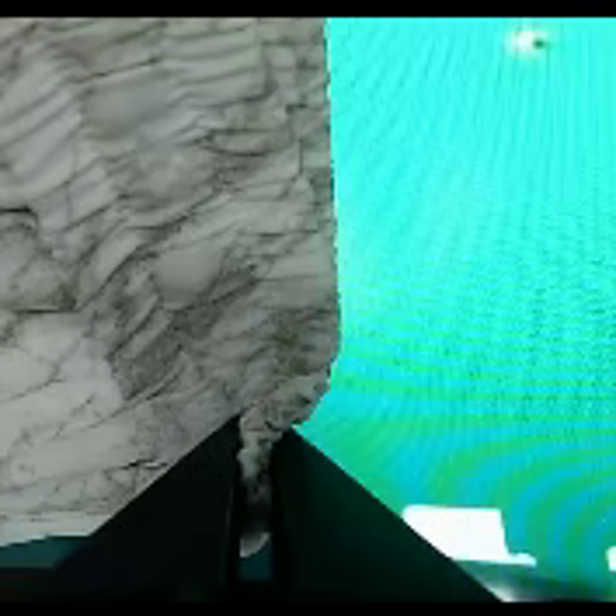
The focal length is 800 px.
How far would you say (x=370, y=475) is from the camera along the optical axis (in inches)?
7.22

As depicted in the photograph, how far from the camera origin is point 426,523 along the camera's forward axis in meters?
0.184

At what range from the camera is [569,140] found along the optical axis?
0.518 feet

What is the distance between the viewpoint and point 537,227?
0.163 metres

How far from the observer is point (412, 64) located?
0.159m
